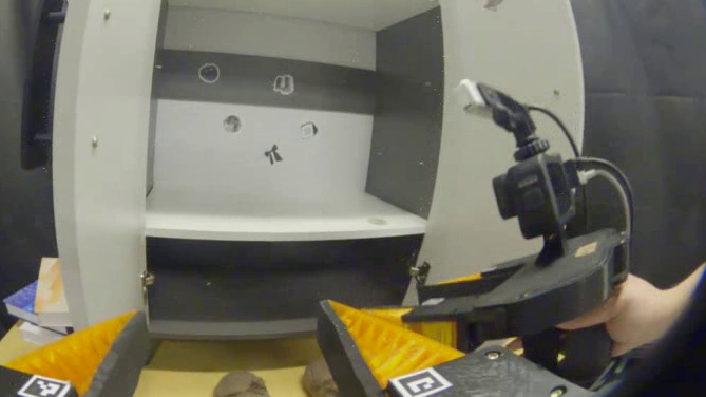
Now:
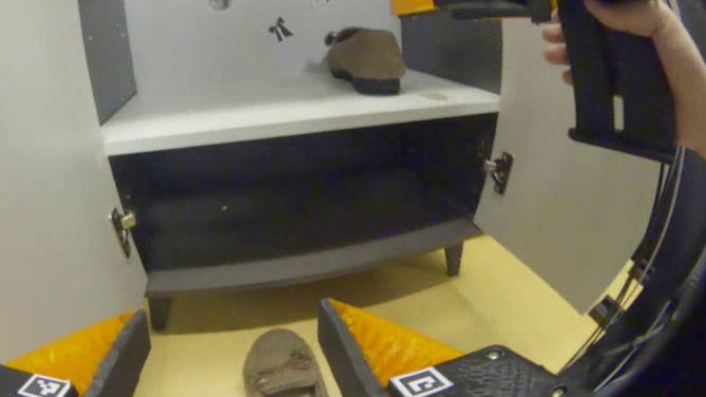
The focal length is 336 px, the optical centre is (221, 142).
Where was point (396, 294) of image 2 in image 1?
hidden
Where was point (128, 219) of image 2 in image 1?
[150, 279]
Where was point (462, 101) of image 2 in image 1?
[398, 226]
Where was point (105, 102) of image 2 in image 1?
[140, 195]
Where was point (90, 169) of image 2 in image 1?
[135, 242]
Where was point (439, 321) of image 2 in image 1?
hidden
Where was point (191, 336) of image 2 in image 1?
[171, 372]
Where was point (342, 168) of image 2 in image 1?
[304, 263]
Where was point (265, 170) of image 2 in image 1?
[242, 258]
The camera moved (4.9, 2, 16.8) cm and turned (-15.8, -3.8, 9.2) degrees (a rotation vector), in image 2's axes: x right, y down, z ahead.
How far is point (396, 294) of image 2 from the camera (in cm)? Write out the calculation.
Same point in image 1: hidden, so can't triangulate
Depth ≈ 42.5 cm
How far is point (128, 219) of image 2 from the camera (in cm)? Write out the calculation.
Same point in image 1: (150, 279)
Lens distortion: too large to triangulate
Depth ≈ 33.6 cm
